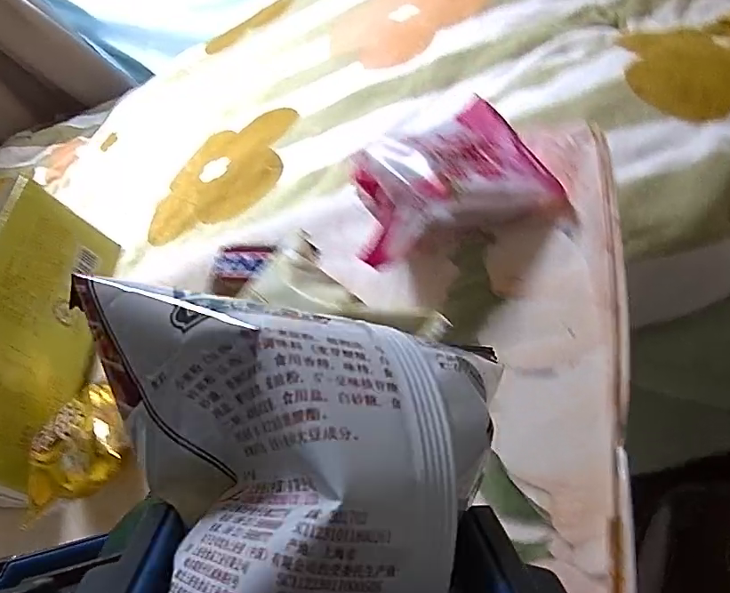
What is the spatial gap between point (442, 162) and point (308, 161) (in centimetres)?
49.2

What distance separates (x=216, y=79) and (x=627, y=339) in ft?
3.408

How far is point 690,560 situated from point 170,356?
2.015ft

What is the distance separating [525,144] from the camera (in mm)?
292

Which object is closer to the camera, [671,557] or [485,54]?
[671,557]

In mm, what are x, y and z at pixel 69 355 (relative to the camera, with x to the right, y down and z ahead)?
(-225, 39, 373)

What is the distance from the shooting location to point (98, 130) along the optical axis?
127.4 cm

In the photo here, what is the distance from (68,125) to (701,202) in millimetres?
1593

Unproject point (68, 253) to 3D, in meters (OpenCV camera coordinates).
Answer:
(-0.236, -0.041, 0.395)

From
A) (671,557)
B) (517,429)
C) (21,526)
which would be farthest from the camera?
(671,557)

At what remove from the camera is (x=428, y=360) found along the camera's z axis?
108 millimetres

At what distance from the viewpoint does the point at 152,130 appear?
1.068 m

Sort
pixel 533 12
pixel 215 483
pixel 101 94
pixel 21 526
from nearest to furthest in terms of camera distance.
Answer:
pixel 215 483 < pixel 21 526 < pixel 533 12 < pixel 101 94

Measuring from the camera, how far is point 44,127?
1485 mm

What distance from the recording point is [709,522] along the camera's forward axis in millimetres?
487

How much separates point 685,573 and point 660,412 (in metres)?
0.202

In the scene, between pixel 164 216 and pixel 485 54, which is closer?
pixel 485 54

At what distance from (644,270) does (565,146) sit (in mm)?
167

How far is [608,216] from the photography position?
0.226 metres

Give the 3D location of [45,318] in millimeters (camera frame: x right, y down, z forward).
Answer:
(-237, 10, 359)

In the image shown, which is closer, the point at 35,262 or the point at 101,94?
the point at 35,262

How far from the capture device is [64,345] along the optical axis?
1.214ft

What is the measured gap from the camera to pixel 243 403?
9.3cm
